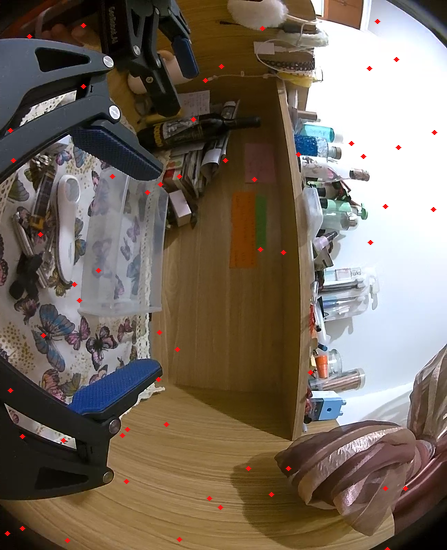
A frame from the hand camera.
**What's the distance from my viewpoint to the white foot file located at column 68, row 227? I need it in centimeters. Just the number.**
23.2

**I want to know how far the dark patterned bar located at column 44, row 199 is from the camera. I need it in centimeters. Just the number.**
19.3

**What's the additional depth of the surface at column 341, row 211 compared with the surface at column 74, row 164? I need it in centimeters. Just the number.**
15.6

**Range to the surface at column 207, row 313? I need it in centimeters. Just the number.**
52.6

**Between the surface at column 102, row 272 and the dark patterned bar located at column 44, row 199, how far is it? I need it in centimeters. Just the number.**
14.6

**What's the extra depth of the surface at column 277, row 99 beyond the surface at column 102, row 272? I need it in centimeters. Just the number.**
7.1

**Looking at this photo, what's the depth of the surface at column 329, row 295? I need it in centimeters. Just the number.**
44.3

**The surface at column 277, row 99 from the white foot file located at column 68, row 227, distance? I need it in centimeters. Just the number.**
50.2

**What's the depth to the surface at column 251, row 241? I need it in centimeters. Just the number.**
53.2

